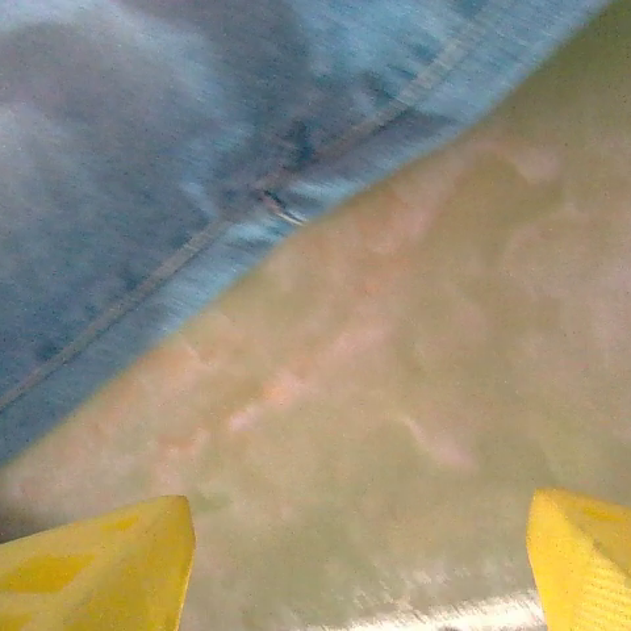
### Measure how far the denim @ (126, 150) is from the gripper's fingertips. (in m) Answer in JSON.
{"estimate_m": 0.178}

